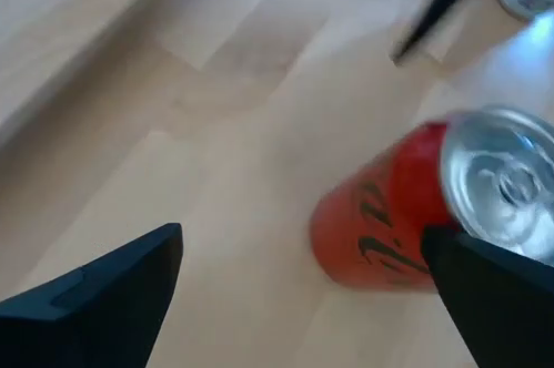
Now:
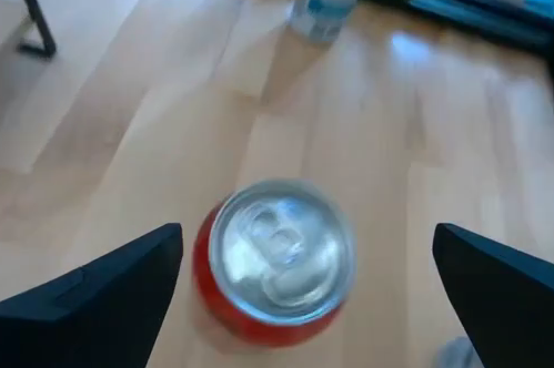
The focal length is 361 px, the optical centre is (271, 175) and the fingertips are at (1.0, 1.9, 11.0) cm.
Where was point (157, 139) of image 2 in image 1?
[327, 75]
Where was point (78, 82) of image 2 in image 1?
out of view
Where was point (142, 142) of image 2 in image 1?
[313, 74]
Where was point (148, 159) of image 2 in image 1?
[315, 93]
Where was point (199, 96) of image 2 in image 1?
[378, 42]
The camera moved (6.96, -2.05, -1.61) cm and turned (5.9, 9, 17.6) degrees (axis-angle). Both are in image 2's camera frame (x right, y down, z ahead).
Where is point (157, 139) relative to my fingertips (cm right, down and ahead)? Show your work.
Match in image 1: (327, 75)
Lens distortion: small
Corrected for the turn = (327, 75) rotated by (-5.9, -9, -17.6) degrees = (244, 111)
Parallax in x = 244 − 157 = 87 px
Pixels from centre = 244 − 271 = -27 px
Depth = (focal length × move right − pixels from centre × move ahead) / parallax = (361 × 6.96 − (-27) × (-1.61)) / 87 = (2512.56 − 43.47) / 87 = 2469.09 / 87 = 28.4 cm
Right of the camera = (x − centre x) × depth / focal length = (157 − 271) × 28.4 / 361 = -9.0 cm
Down from the camera = (y − centre y) × depth / focal length = (139 − 175) × 28.4 / 361 = -2.8 cm
Offset = (right, down, depth) − fingertips = (-9.0, -2.8, 28.4) − (1.0, 1.9, 11.0) = (-10.0, -4.7, 17.4) cm
If I closed now, would that point be between the fingertips? no
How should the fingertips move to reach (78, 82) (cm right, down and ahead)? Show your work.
Match in image 1: out of view, so can't triangulate
Depth ≈ 29.0 cm
Right of the camera ≈ -15.7 cm
Down from the camera ≈ -7.6 cm
Offset = (right, down, depth) − fingertips = (-15.7, -7.6, 29.0) − (1.0, 1.9, 11.0) = (-16.7, -9.5, 18.0) cm
If I closed now, would that point be between the fingertips? no
